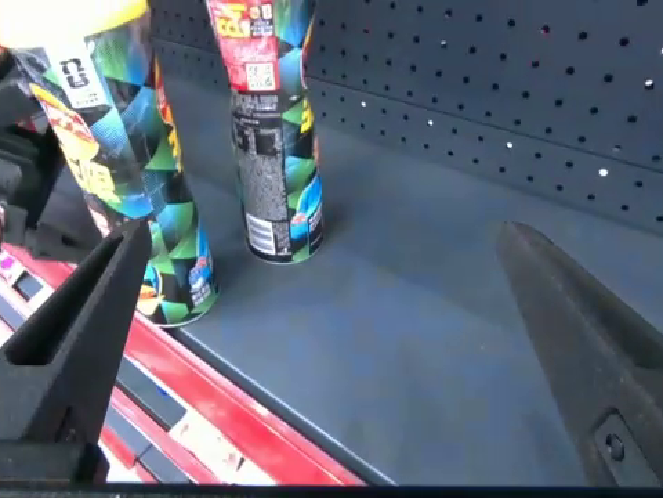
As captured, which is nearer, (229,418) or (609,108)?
(229,418)

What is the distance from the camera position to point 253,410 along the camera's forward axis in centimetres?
26.7

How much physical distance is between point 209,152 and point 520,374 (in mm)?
353

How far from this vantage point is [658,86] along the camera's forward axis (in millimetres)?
324

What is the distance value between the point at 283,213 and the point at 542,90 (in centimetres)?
22.4

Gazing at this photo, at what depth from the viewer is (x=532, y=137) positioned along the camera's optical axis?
0.391m

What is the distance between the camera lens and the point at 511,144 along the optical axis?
1.325ft

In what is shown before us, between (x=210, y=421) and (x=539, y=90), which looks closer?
(x=210, y=421)

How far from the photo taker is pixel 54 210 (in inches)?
15.64

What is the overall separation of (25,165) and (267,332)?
0.657 feet

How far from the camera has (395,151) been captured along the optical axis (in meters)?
0.470

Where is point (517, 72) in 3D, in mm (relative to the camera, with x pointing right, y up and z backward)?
(143, 137, -368)

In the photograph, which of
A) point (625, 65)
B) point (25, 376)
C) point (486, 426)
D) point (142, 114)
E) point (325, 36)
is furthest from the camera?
point (325, 36)

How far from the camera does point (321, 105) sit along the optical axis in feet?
1.636

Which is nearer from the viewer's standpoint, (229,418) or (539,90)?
(229,418)

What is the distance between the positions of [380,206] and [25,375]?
1.155 ft

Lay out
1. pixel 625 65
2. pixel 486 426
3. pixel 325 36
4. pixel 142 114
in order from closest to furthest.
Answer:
1. pixel 142 114
2. pixel 486 426
3. pixel 625 65
4. pixel 325 36

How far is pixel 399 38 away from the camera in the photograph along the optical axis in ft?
1.333

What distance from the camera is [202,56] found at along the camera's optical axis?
56.6cm

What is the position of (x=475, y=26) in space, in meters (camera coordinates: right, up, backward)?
(0.111, 0.173, -0.365)

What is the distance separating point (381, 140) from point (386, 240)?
14.6cm

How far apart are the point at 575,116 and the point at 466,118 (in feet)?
0.277

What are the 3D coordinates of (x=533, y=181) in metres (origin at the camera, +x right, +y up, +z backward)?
(0.173, 0.058, -0.412)
